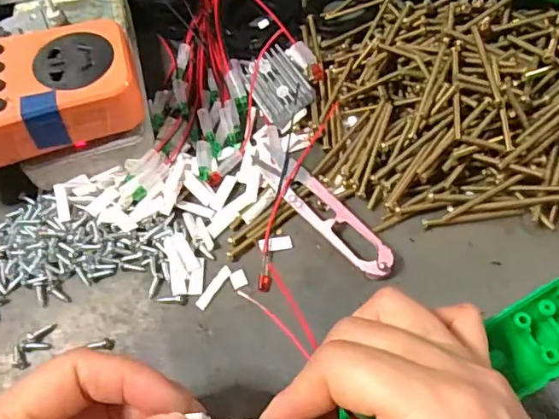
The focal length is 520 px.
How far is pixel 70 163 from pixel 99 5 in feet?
0.399

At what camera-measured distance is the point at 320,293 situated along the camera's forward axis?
0.276m

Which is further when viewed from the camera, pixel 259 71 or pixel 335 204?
pixel 259 71

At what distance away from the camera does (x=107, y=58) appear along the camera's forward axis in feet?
0.915

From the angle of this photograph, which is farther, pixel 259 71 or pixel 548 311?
pixel 259 71

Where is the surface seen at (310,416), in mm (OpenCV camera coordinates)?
(10, 69, 174)

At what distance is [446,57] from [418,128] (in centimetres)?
4.5

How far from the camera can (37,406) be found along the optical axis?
0.174 metres

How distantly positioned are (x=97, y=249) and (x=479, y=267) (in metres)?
0.207

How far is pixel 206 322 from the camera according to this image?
10.72 inches

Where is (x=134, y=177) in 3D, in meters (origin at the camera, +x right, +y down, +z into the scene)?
(-0.084, -0.018, 0.304)

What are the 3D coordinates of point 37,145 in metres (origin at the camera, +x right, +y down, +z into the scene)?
(-0.129, -0.034, 0.279)

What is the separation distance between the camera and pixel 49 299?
28.5cm

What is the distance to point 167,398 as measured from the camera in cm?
18.1

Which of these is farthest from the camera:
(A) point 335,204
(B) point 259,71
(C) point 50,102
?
(B) point 259,71

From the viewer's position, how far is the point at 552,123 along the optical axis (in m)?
0.282

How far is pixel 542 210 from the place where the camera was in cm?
28.7

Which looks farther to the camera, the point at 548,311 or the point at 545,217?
the point at 545,217

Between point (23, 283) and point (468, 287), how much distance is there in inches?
9.44

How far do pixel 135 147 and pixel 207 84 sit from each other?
0.075 m

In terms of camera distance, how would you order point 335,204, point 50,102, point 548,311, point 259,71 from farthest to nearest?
1. point 259,71
2. point 335,204
3. point 50,102
4. point 548,311

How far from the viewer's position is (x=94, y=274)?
0.288 m

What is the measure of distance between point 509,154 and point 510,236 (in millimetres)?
45
